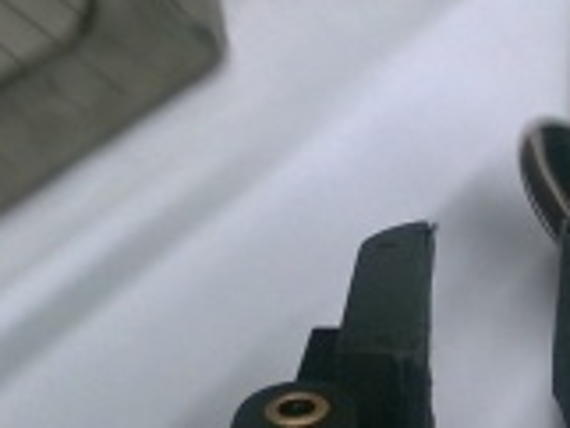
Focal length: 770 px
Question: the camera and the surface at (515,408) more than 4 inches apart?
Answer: Yes

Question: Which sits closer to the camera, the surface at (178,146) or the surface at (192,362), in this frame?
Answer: The surface at (192,362)

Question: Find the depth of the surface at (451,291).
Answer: Roughly 6.3 inches

